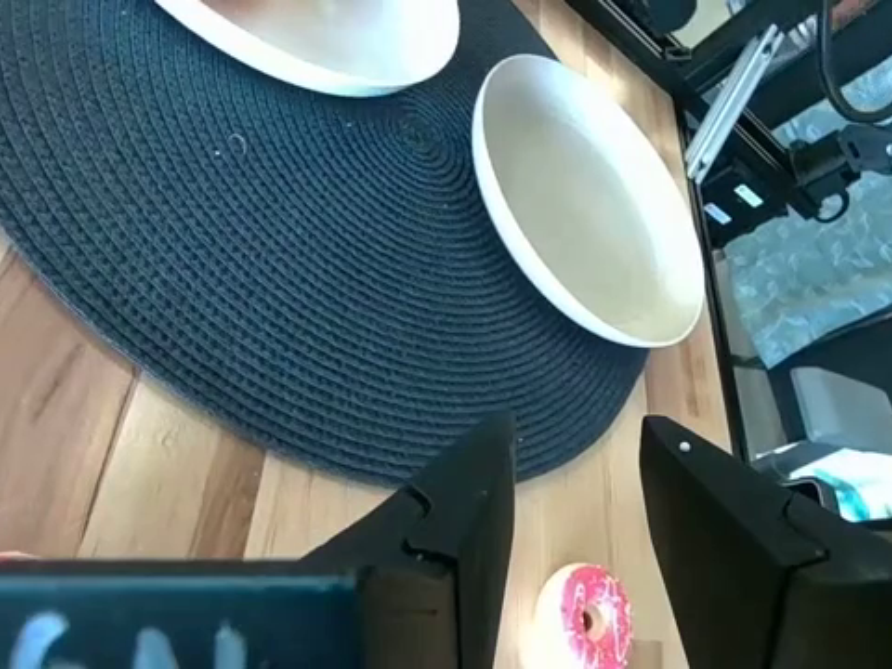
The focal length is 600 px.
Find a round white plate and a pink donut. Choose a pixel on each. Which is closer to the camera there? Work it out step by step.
Round white plate: at (588, 207), depth: about 40.7 cm
Pink donut: at (582, 604), depth: about 26.0 cm
Comparison: 26.0 < 40.7
Closer to the camera: pink donut
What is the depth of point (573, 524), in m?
0.30
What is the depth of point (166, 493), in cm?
18.6
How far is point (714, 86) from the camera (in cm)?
60.0
